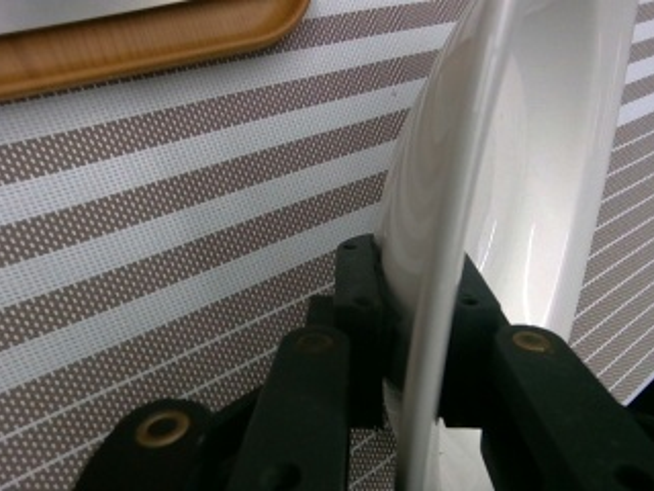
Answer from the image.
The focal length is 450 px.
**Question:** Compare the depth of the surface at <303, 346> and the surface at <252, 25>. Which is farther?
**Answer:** surface at <252, 25>

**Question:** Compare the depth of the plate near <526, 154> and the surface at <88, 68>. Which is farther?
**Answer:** plate near <526, 154>

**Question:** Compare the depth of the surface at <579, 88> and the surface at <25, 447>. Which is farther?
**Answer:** surface at <579, 88>

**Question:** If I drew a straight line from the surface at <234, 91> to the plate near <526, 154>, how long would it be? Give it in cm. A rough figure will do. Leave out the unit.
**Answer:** 11

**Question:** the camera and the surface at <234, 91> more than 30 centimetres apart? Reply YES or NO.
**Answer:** NO

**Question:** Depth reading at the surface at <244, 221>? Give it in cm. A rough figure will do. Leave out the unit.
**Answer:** 16

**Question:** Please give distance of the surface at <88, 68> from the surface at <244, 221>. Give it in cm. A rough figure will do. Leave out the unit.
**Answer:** 7

